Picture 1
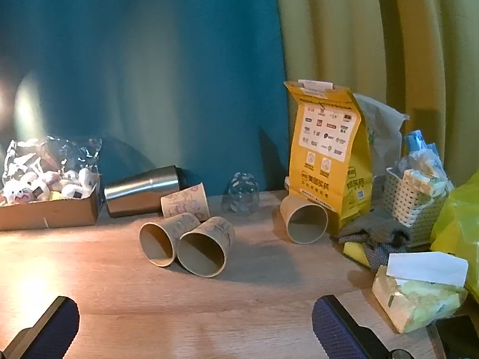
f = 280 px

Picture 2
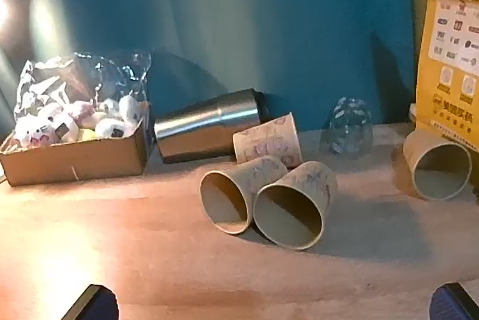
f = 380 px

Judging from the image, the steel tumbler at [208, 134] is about 16 centimeters long.
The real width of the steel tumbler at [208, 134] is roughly 8 centimeters.
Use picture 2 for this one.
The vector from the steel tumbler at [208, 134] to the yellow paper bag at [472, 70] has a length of 36 centimeters.
